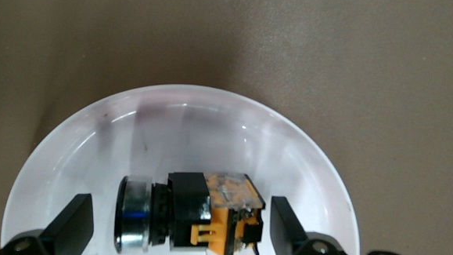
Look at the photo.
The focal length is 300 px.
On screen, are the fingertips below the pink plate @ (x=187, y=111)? Yes.
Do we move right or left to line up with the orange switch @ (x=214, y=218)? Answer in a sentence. Pretty sure it's right.
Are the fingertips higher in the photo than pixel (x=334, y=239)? Yes.
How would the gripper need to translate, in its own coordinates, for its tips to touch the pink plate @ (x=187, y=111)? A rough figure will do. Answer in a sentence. It needs 0 cm to the right, 5 cm up and 0 cm back.
